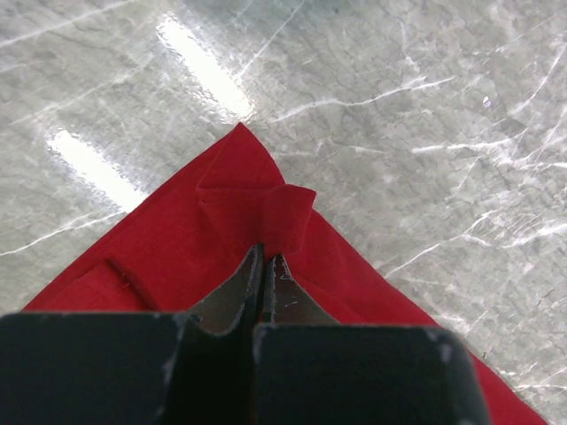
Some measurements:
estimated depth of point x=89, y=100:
19.8 centimeters
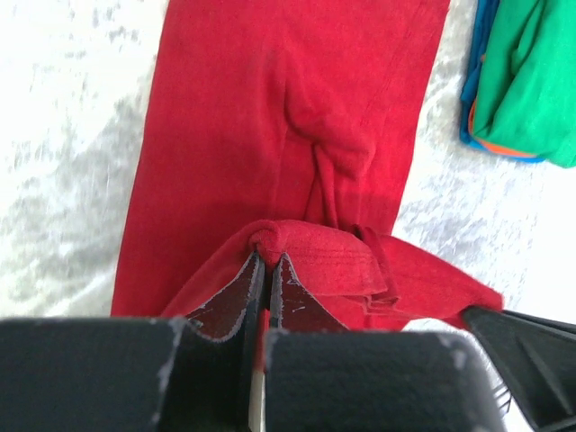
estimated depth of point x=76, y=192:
19.3 centimeters
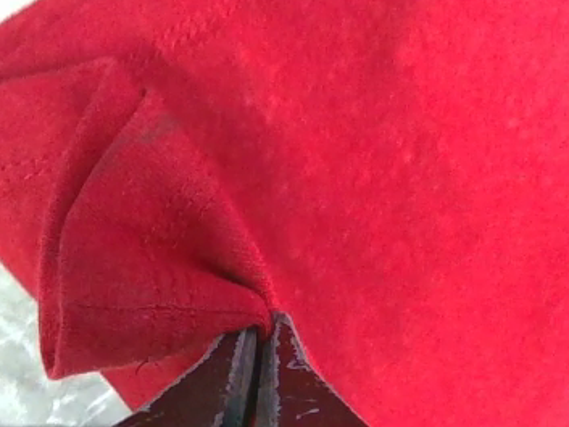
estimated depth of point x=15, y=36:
15.8 centimeters
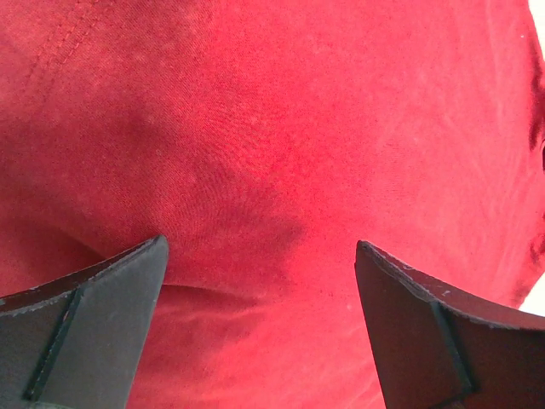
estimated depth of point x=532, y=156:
37.5 centimeters
